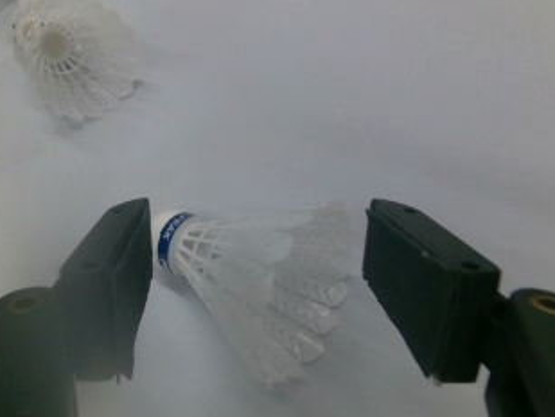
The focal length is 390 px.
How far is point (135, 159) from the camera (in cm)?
21.0
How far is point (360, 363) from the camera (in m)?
0.138
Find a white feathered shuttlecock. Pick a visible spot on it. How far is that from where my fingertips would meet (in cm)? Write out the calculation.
Where the fingertips would meet: pixel (254, 223), depth ≈ 11.2 cm
White feathered shuttlecock: pixel (74, 72), depth ≈ 25.1 cm
Forward = object depth − fingertip depth = 25.1 − 11.2 = 13.9 cm
Right of the fingertips ≈ -10.5 cm
Down from the fingertips ≈ -8.9 cm
Distance = √(forward² + right² + down²) = √(13.9² + (-10.5)² + (-8.9)²) = 19.6 cm
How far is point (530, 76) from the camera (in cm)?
19.8
